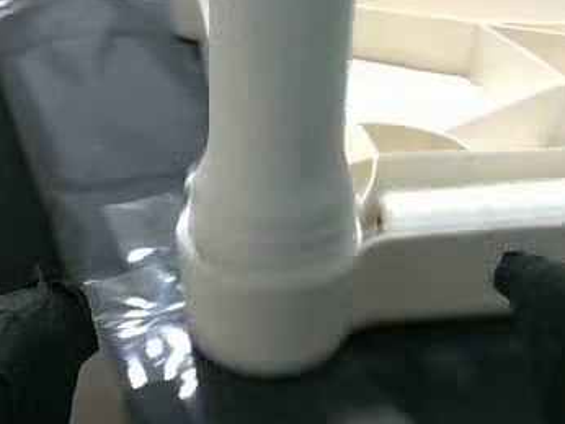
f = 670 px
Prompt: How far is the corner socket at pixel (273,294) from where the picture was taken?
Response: 7.3 inches

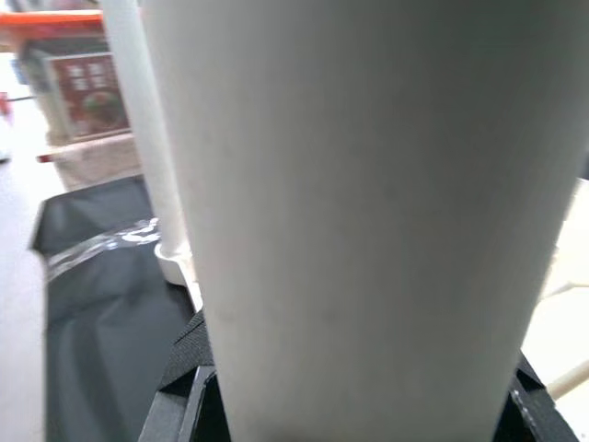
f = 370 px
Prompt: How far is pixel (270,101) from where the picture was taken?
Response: 1.7 inches

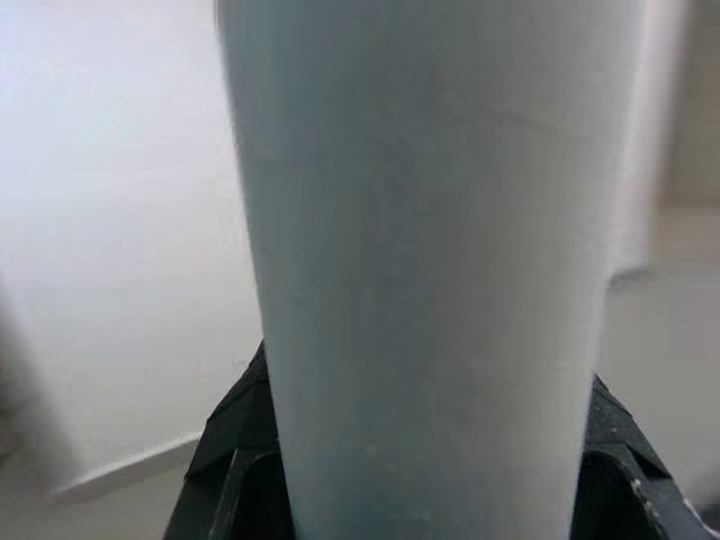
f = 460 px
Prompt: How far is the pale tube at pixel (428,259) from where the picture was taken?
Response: 1.9 inches

